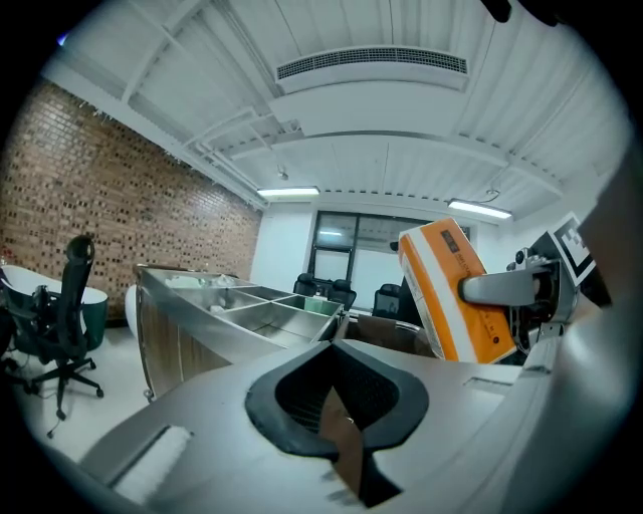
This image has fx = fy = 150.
- Which one's further back, the box at x=453, y=291 or pixel x=254, y=186?
- pixel x=254, y=186
- i need the depth for pixel x=396, y=281
Answer in metres.
- ~2.93 meters
- If I'm looking through this camera, how far away is pixel x=351, y=246, in metres?
- ~3.18 meters
- Would pixel x=312, y=182 be farther from the viewpoint than pixel x=276, y=135? True or false?
- true
- What's the spatial distance between the box at x=453, y=291 and pixel x=396, y=281, in metres?
- ~3.16 meters
- quick q: pixel x=366, y=272 under 2 meters from the cam? True or false?
- false
- I'd like the distance from the camera to pixel x=402, y=187. Answer in metres.
- ~2.38 meters
